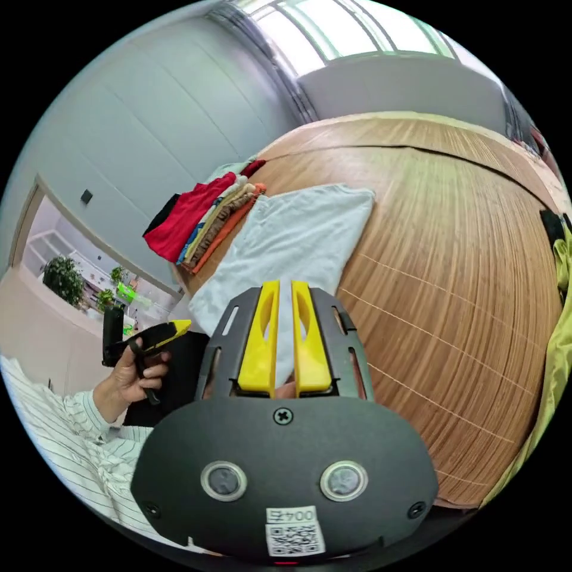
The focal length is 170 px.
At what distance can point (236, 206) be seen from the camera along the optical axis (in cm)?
47.8

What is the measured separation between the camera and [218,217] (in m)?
0.448

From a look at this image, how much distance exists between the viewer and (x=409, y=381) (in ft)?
0.464

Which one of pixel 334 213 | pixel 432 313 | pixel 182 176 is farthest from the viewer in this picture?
pixel 182 176

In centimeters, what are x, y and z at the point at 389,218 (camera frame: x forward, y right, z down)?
(24.8, 18.4, -12.7)

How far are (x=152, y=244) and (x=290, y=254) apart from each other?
21.24 inches

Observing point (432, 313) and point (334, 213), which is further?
point (334, 213)

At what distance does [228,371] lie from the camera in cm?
6.2

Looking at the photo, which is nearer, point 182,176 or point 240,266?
point 240,266

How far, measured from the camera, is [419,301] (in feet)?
0.574

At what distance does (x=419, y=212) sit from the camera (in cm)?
22.6

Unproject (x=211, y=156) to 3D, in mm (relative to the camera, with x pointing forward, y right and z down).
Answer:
(1189, -727, -1278)

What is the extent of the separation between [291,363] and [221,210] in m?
0.462

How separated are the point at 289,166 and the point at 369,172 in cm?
36.9

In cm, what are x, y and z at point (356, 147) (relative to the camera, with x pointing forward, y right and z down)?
(45.7, 26.0, -53.6)

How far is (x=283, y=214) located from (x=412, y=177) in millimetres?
343

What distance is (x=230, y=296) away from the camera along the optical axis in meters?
0.321

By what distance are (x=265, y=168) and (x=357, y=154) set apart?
468mm

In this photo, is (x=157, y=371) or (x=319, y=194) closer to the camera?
(x=157, y=371)

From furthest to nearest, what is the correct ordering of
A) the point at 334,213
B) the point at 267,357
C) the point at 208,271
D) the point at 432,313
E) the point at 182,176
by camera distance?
the point at 182,176 > the point at 208,271 > the point at 334,213 > the point at 432,313 > the point at 267,357

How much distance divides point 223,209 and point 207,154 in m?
1.376

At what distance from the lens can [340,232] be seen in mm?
282

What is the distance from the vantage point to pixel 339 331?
3.10 inches
